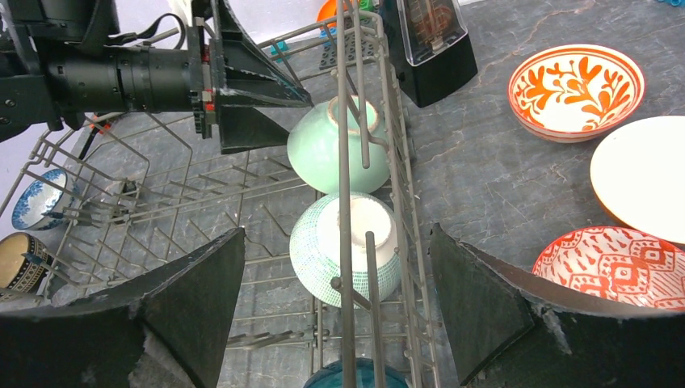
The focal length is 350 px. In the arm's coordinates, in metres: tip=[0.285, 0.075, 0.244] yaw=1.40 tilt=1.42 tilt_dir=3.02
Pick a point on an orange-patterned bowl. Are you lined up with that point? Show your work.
Orange-patterned bowl: pixel (577, 85)
Where the gripper would land, going straight down: (423, 325)
Error right in the image ~ 0.199 m
Error up in the image ~ 0.231 m
Image right, in the arm's axes = (cos(yaw), sin(yaw)) = (cos(1.40), sin(1.40)) = (0.170, 0.985)
Image up, in the arm's axes = (-sin(yaw), cos(yaw)) = (-0.985, 0.170)
Move = error right * image right + error up * image up = 0.199 * (0.170, 0.985) + 0.231 * (-0.985, 0.170) = (-0.194, 0.235) m
Goal = tip + move = (0.285, 0.075) + (-0.194, 0.235) = (0.091, 0.310) m
Distance to move = sqrt((-0.194)**2 + 0.235**2) = 0.305 m
Lined up (within 0.02 m)? 0.305 >= 0.02, so no
